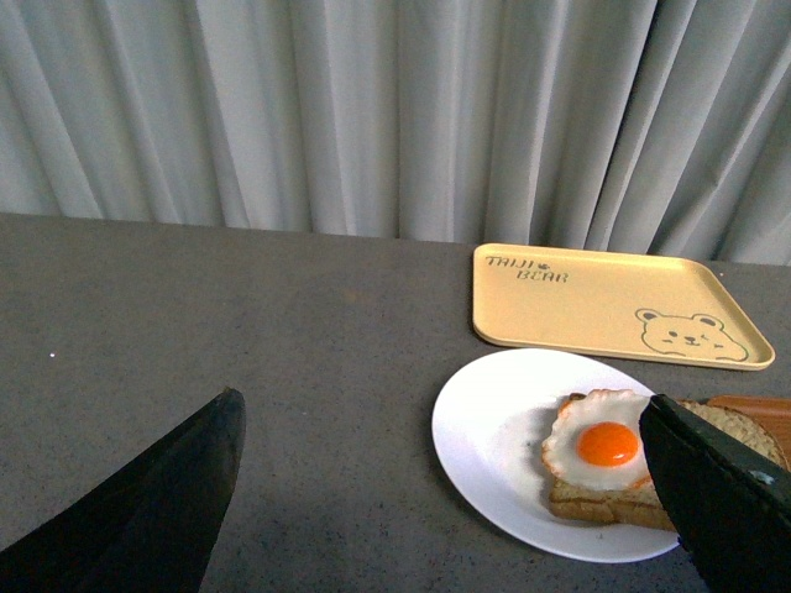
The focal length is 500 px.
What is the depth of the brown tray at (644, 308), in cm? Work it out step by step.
Physical span ≈ 31.0 cm
Edges: (474, 290), (748, 317)
Apparent span = √((748 − 474)² + (317 − 290)²) = 275 px
Distance = focal length × physical span / apparent span = 500 × 31.0 / 275 = 56.4 cm
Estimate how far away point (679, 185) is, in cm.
64.6
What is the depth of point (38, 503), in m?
0.353
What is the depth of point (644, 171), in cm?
62.4
